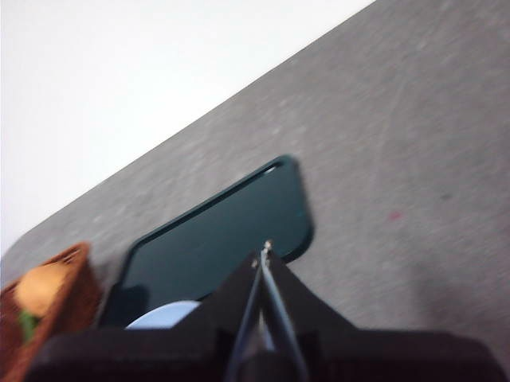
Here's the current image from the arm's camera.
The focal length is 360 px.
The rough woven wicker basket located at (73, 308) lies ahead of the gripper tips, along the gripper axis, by 0.22 meters.
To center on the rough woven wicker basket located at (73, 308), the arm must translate left.
